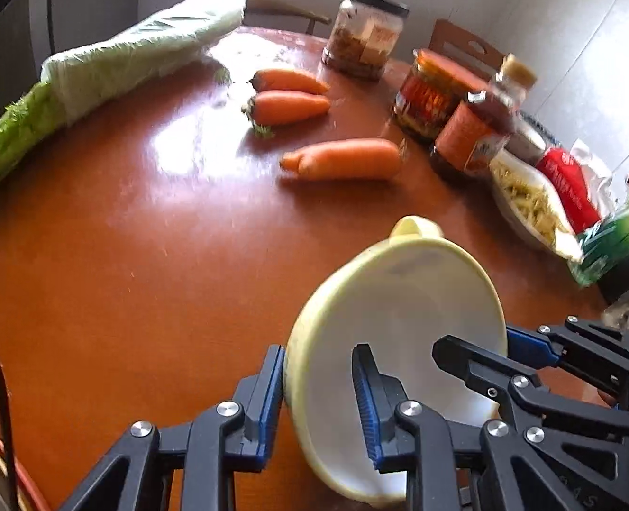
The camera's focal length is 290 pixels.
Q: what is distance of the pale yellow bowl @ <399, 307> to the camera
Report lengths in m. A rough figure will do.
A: 0.13 m
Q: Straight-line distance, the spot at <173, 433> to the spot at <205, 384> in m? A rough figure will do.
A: 0.06 m
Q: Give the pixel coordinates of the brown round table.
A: <133, 279>
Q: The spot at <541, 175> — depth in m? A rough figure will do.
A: 0.32 m
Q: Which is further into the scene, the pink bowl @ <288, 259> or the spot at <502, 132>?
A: pink bowl not found
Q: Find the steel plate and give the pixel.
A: steel plate not found
